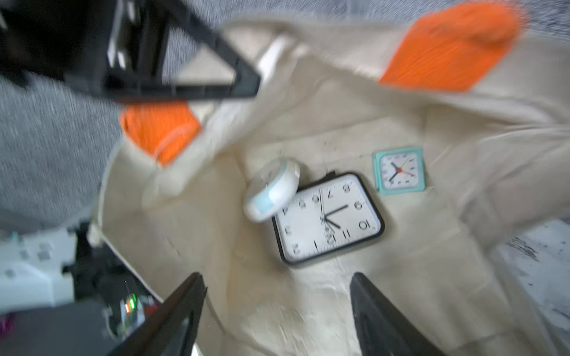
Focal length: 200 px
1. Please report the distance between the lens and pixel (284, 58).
5.0 inches.
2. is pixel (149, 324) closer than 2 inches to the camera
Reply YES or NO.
NO.
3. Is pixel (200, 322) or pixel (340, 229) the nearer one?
Pixel (200, 322).
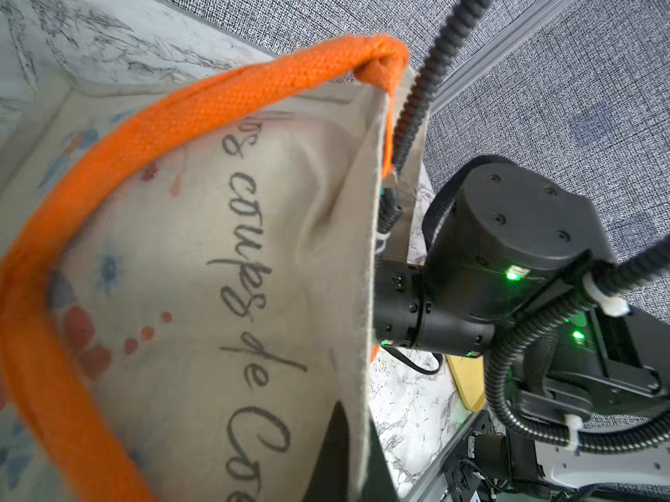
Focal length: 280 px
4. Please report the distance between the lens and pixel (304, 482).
3.0 inches.
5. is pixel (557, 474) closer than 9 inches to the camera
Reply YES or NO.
NO.
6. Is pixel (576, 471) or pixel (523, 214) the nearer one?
Pixel (523, 214).
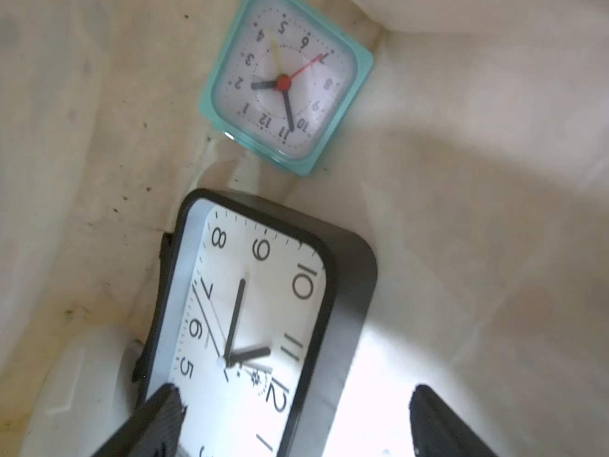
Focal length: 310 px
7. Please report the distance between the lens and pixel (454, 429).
2.9 inches.
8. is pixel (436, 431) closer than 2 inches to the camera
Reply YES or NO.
NO.
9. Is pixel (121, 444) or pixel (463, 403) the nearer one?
Pixel (121, 444).
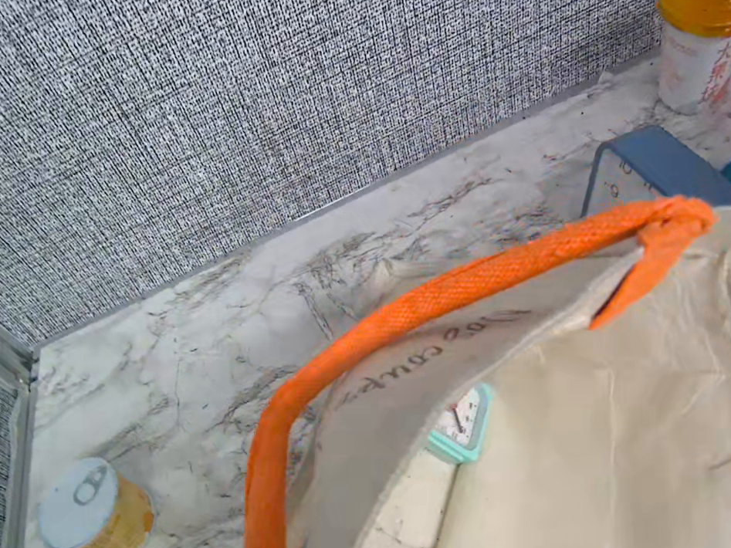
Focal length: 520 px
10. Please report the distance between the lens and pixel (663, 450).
13.1 inches.
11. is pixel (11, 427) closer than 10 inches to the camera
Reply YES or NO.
NO.
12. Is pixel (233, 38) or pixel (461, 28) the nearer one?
Pixel (233, 38).
